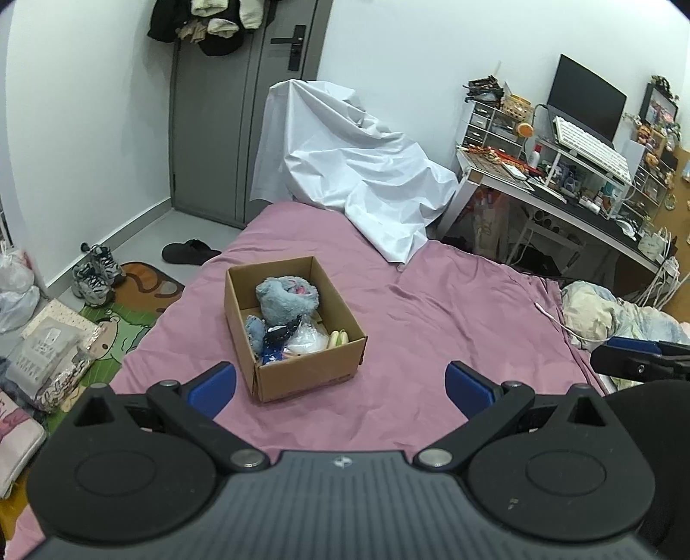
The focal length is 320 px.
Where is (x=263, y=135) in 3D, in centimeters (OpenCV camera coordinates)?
(-24.5, -47.5, 90.6)

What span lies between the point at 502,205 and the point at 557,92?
525mm

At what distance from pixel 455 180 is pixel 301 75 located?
0.768 m

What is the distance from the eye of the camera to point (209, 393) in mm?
106

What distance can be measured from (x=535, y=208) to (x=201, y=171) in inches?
60.81

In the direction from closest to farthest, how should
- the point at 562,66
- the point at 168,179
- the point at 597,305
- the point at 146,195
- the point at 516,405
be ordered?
the point at 516,405 → the point at 597,305 → the point at 562,66 → the point at 146,195 → the point at 168,179

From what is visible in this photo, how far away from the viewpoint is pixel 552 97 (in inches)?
32.99

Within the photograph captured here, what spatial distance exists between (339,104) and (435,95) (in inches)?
15.49

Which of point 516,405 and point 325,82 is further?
point 325,82

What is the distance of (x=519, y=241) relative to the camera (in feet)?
3.540

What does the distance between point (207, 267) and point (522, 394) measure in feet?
2.063

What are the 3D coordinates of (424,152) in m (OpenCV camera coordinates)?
(0.326, -0.531, 1.153)

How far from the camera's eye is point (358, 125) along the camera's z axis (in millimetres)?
1030

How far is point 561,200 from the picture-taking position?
31.15 inches

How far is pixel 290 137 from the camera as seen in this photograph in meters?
0.829

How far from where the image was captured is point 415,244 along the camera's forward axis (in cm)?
78.9

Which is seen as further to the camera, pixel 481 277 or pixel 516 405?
pixel 481 277

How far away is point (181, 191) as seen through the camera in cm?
157.5

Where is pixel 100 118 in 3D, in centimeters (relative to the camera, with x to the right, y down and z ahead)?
(-99.3, -69.7, 90.3)

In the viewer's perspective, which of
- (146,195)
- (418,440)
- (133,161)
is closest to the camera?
(418,440)

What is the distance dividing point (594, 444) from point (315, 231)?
2.497ft

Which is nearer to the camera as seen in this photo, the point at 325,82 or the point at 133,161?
the point at 325,82

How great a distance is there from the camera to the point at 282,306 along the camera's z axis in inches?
19.09
